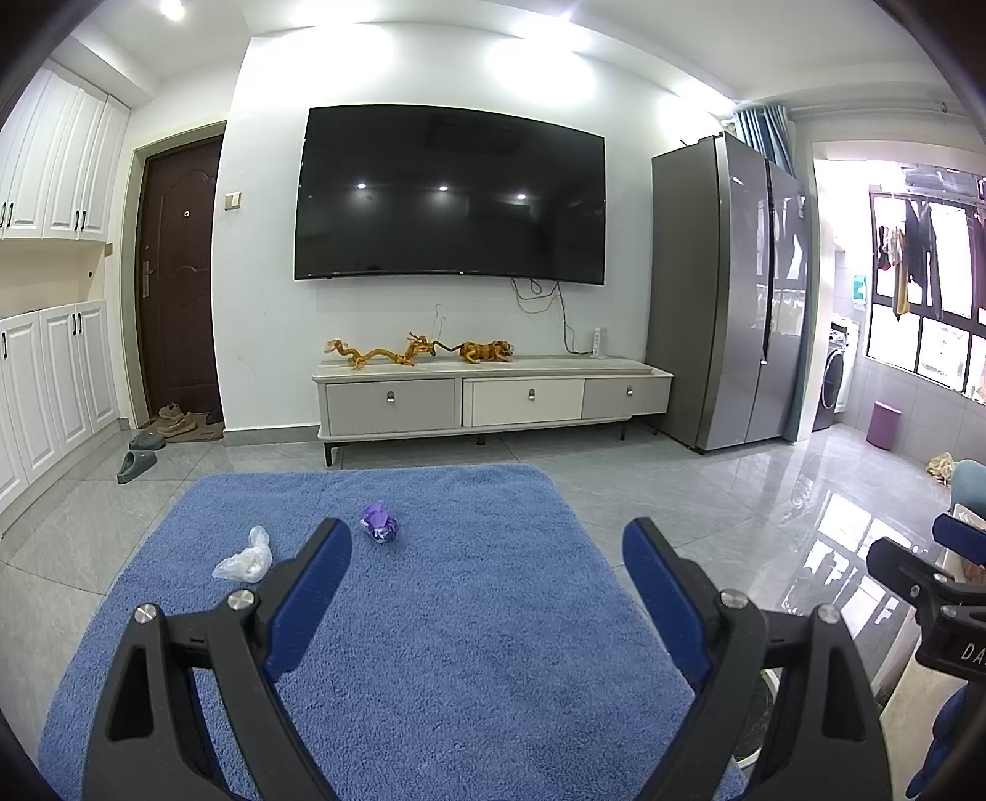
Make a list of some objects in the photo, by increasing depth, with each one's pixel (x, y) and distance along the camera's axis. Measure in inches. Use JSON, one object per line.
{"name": "blue rug", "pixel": [475, 643], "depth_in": 11.3}
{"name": "white plastic bag", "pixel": [252, 564], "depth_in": 12.7}
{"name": "purple crumpled wrapper", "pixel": [376, 520], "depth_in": 16.2}
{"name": "gray refrigerator", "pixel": [730, 248], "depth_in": 56.8}
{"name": "large black television", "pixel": [384, 189], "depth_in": 58.0}
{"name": "gray TV cabinet", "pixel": [440, 397], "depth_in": 64.6}
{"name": "golden dragon figurine", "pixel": [418, 344], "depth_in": 67.6}
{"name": "golden dragon figurine", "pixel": [471, 352], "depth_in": 69.5}

